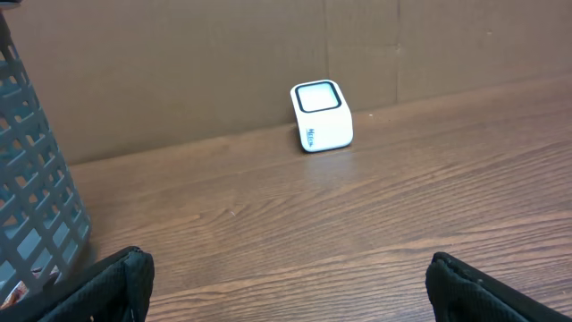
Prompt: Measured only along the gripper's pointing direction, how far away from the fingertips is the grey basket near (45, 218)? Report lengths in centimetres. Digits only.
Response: 14.3

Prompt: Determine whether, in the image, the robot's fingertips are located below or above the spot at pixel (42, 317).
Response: above

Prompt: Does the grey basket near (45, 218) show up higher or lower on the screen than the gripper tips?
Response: higher

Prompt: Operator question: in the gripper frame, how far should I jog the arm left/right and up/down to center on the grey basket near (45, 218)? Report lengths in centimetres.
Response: left by 22.2, down by 9.1

